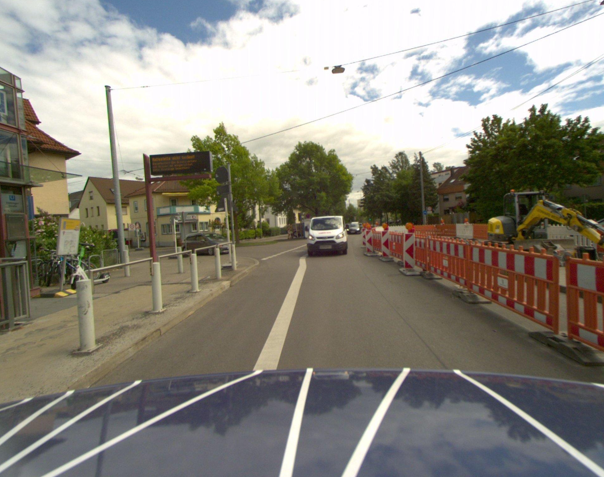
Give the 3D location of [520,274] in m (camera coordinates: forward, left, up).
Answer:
(3.84, -2.99, -0.48)

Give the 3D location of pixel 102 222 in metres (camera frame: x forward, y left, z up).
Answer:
(45.16, 30.74, 2.51)

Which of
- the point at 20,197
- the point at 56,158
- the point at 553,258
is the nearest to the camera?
the point at 20,197

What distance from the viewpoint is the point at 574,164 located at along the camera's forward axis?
69.4 ft

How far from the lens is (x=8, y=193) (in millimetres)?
6225

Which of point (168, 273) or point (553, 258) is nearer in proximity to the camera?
point (553, 258)

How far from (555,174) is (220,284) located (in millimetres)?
26541

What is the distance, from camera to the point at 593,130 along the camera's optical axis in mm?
22018

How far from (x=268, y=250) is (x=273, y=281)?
12.0m

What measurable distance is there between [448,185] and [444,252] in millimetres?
50463

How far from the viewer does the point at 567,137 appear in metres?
21.9

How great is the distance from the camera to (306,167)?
31.0 m

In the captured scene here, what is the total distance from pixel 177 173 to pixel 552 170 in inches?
1129

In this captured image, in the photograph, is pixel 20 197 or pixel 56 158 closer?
pixel 20 197

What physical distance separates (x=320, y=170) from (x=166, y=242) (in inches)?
831

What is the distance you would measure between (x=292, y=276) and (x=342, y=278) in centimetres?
170

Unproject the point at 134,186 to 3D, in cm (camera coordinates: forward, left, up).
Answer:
(5026, 2886, 900)

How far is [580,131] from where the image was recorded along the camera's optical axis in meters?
20.3

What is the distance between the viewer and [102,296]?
7.07 metres

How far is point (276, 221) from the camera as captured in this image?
6929 centimetres

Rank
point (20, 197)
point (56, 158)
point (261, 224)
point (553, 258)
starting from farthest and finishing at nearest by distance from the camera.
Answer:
point (261, 224)
point (56, 158)
point (553, 258)
point (20, 197)

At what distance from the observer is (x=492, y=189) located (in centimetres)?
2658

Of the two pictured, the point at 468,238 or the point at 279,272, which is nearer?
the point at 279,272
